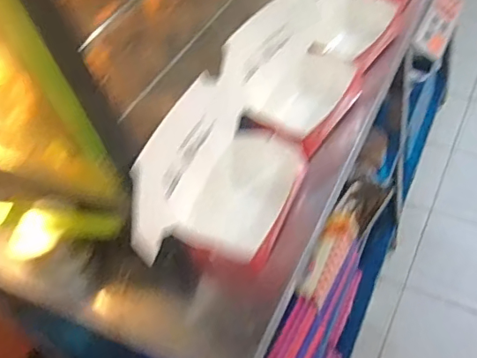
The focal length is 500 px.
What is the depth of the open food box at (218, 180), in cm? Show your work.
Edges: (222, 77), (222, 256)
Real span ≈ 24.1 cm
Apparent span = 256 − 77 = 179 px
Depth = focal length × real span ÷ apparent span = 500 × 24.1 ÷ 179 = 67.3 cm
